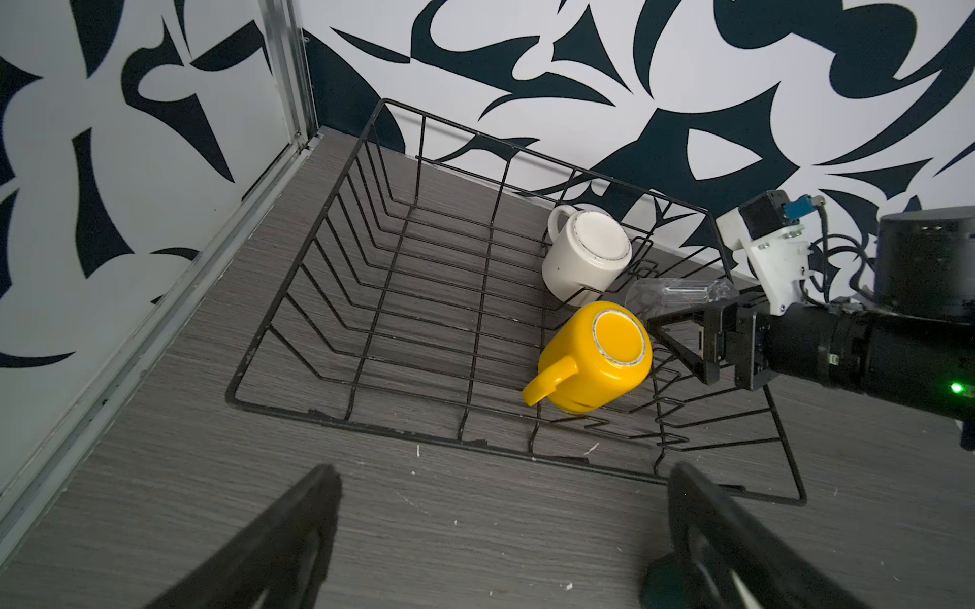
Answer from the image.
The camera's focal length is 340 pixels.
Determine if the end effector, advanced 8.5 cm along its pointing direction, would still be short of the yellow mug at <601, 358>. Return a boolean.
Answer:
True
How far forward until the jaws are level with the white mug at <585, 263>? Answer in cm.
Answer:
28.0 cm
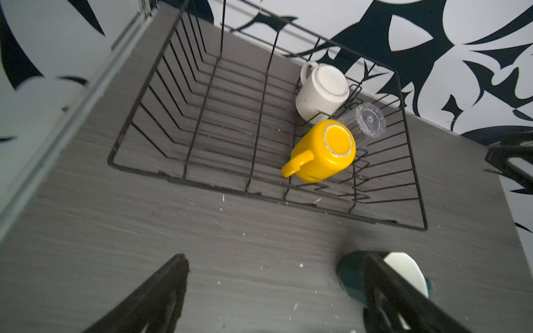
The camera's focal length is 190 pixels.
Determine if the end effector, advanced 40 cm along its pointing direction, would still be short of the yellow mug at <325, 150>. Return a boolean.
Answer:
False
